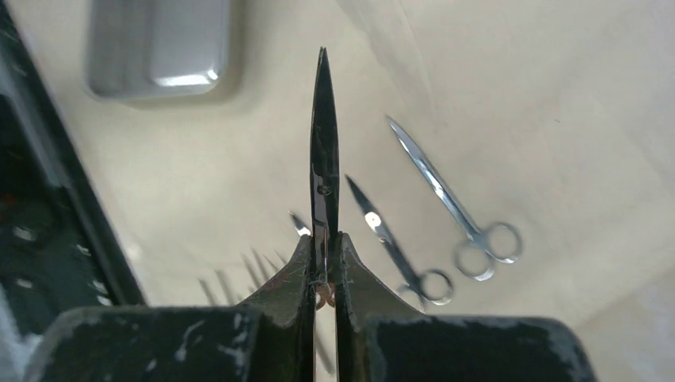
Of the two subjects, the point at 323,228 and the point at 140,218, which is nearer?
the point at 323,228

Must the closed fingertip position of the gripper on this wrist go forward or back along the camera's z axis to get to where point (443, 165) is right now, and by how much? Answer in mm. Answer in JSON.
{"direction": "forward", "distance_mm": 148}

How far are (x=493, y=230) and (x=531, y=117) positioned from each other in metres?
0.100

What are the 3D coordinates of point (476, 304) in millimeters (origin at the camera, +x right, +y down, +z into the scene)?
(113, 91, 280)

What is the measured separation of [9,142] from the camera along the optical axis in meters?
0.384

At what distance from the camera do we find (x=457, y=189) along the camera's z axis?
0.958 ft

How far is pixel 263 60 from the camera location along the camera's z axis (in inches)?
13.61

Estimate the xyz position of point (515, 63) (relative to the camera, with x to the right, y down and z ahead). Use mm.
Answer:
(152, -112, 293)

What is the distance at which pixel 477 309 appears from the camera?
0.279 metres

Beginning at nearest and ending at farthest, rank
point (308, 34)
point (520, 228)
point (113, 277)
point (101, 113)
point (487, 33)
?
point (520, 228)
point (487, 33)
point (308, 34)
point (113, 277)
point (101, 113)

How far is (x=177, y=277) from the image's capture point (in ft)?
1.113

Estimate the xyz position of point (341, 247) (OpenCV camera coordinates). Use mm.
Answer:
(1, 19, 125)

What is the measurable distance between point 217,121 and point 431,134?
21.1 cm

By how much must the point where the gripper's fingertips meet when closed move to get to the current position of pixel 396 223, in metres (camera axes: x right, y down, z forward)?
(0.055, 0.006, 0.151)

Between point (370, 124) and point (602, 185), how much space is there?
0.634 ft

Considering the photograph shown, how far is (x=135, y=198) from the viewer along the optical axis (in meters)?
0.360

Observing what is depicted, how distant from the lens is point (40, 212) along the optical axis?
1.249ft

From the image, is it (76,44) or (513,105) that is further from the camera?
(76,44)

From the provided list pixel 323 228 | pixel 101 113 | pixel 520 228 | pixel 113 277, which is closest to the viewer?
pixel 323 228

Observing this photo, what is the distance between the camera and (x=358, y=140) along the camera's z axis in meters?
0.316

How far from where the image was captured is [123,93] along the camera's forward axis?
36.9cm

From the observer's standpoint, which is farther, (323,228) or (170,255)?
(170,255)

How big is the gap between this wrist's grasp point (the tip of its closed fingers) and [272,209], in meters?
0.186

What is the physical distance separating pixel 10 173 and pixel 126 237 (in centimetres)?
15.9

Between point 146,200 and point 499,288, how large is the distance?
347 millimetres

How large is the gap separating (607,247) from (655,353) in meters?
0.082

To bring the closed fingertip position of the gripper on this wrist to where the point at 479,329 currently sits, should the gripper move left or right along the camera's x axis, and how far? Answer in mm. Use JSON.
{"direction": "right", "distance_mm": 18}
